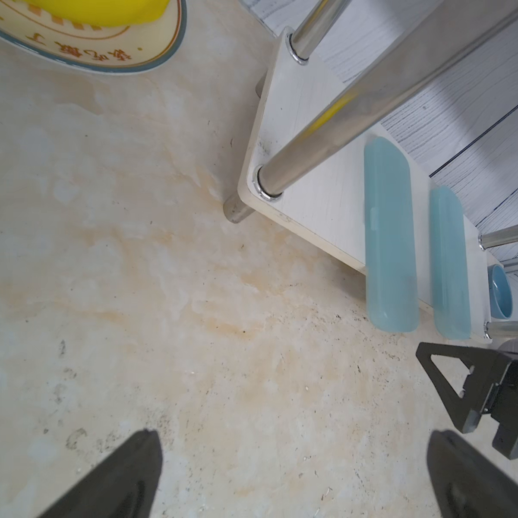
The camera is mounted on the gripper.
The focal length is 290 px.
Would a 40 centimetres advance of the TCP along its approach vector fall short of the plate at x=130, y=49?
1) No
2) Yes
1) No
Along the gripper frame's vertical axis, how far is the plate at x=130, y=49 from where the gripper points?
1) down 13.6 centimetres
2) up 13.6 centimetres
2) up 13.6 centimetres
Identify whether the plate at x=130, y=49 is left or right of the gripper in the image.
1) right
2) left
2) left
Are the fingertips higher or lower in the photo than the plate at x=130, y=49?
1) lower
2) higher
1) lower
